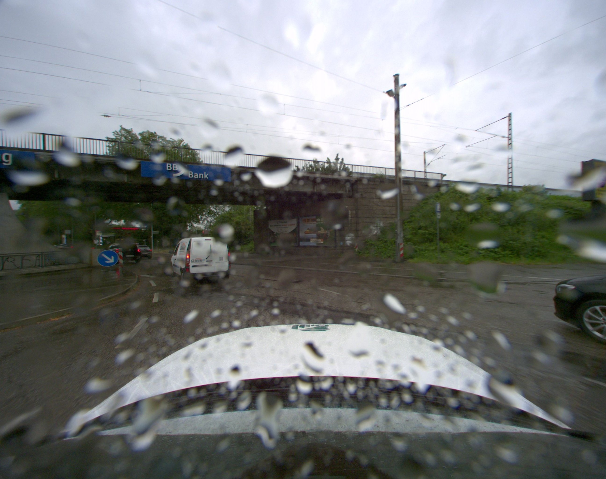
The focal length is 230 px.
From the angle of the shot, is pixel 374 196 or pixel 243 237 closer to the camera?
pixel 374 196

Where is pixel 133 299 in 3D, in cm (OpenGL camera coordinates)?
(-646, -226, -845)

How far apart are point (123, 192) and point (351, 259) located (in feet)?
57.7

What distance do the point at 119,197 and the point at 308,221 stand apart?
17062 millimetres

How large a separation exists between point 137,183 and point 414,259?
17.7 meters

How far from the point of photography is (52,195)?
730 inches

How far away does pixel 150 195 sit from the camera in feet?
58.4

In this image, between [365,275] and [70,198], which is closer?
[365,275]

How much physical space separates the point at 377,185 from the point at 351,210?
3.08 m

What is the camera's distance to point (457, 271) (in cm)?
1023

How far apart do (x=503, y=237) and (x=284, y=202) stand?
17593 millimetres

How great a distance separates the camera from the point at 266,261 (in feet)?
53.2

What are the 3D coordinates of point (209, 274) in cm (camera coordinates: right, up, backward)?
(-352, -129, -819)

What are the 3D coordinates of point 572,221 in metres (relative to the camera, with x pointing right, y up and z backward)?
(16.77, 1.06, -14.34)

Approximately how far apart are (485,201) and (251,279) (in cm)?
1680

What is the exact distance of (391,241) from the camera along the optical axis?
1741 cm

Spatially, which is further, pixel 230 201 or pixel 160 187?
pixel 230 201

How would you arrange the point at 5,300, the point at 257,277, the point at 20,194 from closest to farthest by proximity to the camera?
the point at 5,300 → the point at 257,277 → the point at 20,194

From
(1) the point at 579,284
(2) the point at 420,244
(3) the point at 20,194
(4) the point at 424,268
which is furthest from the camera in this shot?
(3) the point at 20,194

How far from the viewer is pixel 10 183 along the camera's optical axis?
13.6 meters

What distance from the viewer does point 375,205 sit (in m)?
18.7

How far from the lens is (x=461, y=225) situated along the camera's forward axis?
15.1 m

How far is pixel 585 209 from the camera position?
61.6ft
